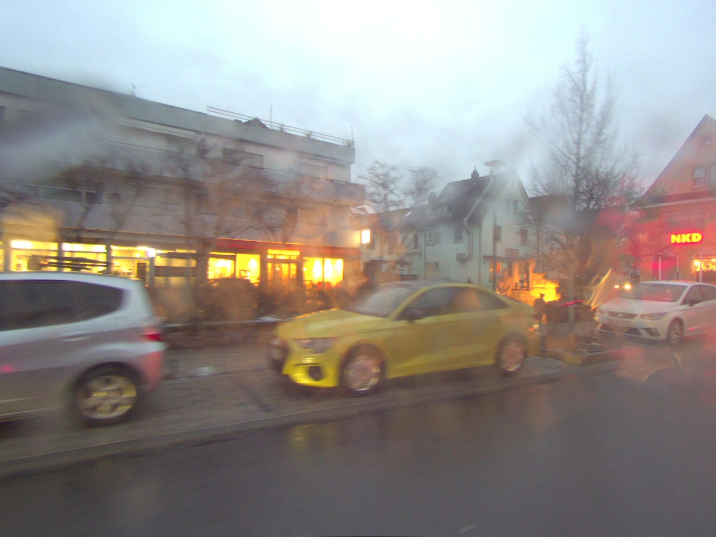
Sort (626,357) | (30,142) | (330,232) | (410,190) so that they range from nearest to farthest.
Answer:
(626,357)
(410,190)
(30,142)
(330,232)

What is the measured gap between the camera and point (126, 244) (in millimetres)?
23145

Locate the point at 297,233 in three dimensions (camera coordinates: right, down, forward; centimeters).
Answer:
(-362, -200, 2675)

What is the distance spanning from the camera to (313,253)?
95.2ft

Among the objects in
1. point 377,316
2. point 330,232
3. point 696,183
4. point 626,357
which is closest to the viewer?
point 377,316

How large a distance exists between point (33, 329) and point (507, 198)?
3972 cm

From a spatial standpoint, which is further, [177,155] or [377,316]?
[177,155]

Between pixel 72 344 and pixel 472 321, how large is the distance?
16.2 ft

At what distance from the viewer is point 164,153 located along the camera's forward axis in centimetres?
1059

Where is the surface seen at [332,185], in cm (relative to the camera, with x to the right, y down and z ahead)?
(-162, -510, 2813)

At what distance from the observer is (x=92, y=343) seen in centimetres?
448

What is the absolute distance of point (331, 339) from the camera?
548 centimetres

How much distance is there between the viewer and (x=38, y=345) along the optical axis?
4218 mm

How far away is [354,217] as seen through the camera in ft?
173

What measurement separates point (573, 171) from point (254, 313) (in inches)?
305

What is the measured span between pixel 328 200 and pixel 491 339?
23917mm

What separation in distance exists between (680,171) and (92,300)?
40085 millimetres

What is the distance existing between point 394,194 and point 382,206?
0.49 metres

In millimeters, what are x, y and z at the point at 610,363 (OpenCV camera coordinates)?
(4513, 1638, 7720)

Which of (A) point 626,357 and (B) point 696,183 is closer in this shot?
(A) point 626,357

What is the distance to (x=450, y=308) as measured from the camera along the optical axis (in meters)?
6.34

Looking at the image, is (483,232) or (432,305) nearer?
(432,305)

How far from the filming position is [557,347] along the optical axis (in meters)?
8.23
